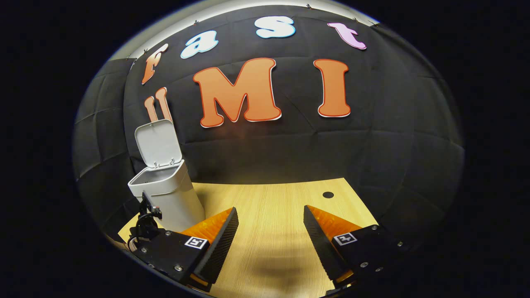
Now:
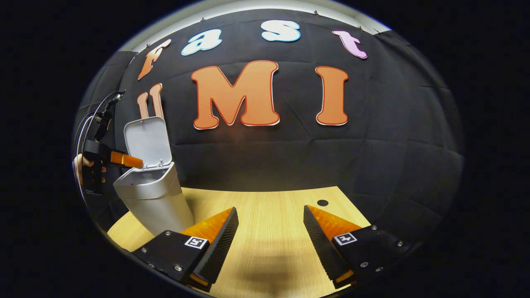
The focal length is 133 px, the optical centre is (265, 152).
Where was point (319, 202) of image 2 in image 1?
[324, 194]
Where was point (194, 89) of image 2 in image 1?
[198, 90]
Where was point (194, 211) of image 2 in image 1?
[205, 205]
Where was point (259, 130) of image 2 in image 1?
[263, 125]
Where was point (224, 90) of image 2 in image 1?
[226, 89]
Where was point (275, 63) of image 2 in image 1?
[272, 59]
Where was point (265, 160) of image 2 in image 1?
[270, 154]
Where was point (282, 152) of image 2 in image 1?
[286, 146]
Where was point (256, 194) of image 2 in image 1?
[264, 186]
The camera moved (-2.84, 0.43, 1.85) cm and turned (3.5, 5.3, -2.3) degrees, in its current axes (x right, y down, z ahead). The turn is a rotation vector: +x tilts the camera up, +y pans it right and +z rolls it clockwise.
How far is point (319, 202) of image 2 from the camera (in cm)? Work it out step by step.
In image 1: (324, 194)
Lens distortion: too large to triangulate
Depth by eye ~ 52.6 cm
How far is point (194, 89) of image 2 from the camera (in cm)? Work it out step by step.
In image 1: (198, 90)
Lens distortion: too large to triangulate
Depth by eye ~ 40.4 cm
